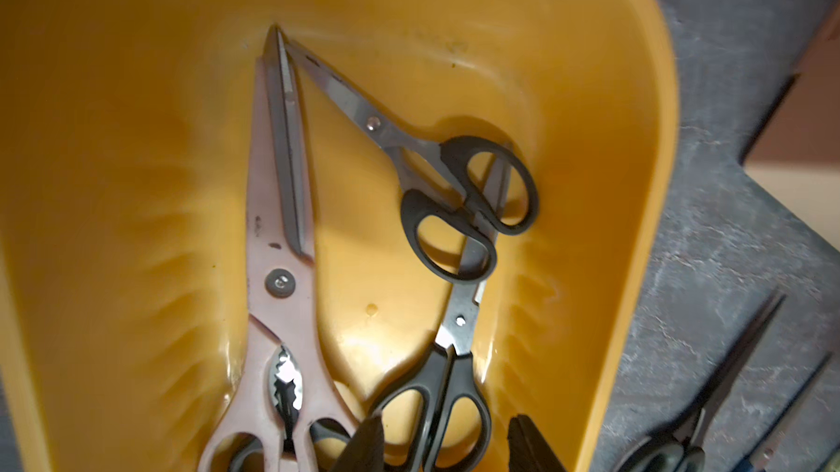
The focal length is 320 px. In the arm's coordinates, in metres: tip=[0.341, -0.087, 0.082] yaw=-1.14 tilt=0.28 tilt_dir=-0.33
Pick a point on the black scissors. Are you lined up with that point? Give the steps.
Black scissors: at (447, 155)
Spot straight below the gripper: (420, 324)
Offset right in the picture: about 0.014 m
Offset up in the picture: about 0.076 m
Picture right, in the arm's axes = (cos(yaw), sin(yaw)) = (cos(-1.14), sin(-1.14)) = (0.418, -0.909)
Picture up, in the arm's axes = (-sin(yaw), cos(yaw)) = (0.909, 0.418)
Move = offset right * picture right + offset up * picture up = 0.014 * (0.418, -0.909) + 0.076 * (0.909, 0.418) = (0.075, 0.019) m
Target = tip + move = (0.341, -0.087) + (0.075, 0.019) = (0.416, -0.068) m
Length of the move = sqrt(0.075^2 + 0.019^2) = 0.077 m
Lined up (within 0.02 m)? 0.077 >= 0.02, so no
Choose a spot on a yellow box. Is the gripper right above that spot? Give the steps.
Yellow box: at (541, 57)
Spot straight below the gripper: (420, 324)
Offset right in the picture: about 0.047 m
Offset up in the picture: about 0.109 m
Picture right, in the arm's axes = (cos(yaw), sin(yaw)) = (cos(-1.14), sin(-1.14)) = (0.418, -0.909)
Picture up, in the arm's axes = (-sin(yaw), cos(yaw)) = (0.909, 0.418)
Move = offset right * picture right + offset up * picture up = 0.047 * (0.418, -0.909) + 0.109 * (0.909, 0.418) = (0.119, 0.003) m
Target = tip + move = (0.341, -0.087) + (0.119, 0.003) = (0.460, -0.084) m
Length of the move = sqrt(0.119^2 + 0.003^2) = 0.119 m
Lined up (within 0.02 m)? 0.119 >= 0.02, so no
